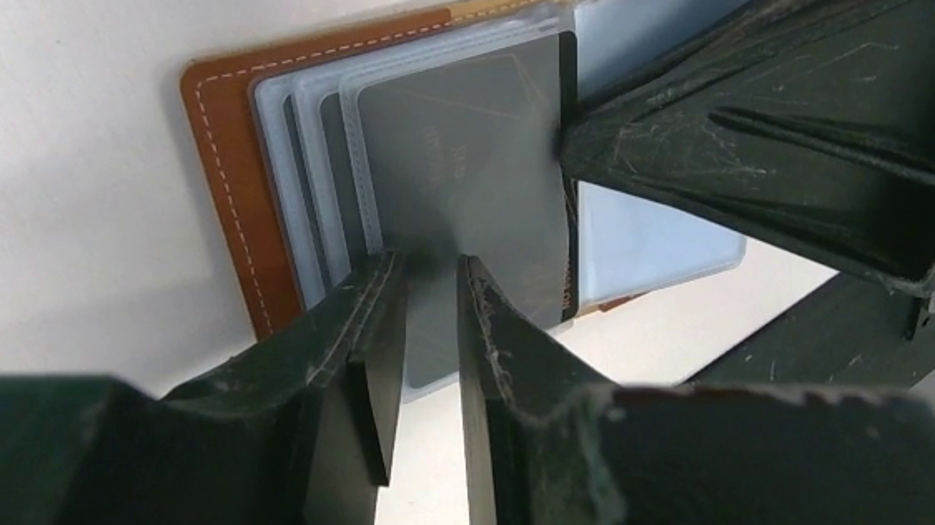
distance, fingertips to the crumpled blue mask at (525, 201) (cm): not in this picture
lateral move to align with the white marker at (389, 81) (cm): no white marker visible
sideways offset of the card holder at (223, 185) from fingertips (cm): left 4
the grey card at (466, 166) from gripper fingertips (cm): 2
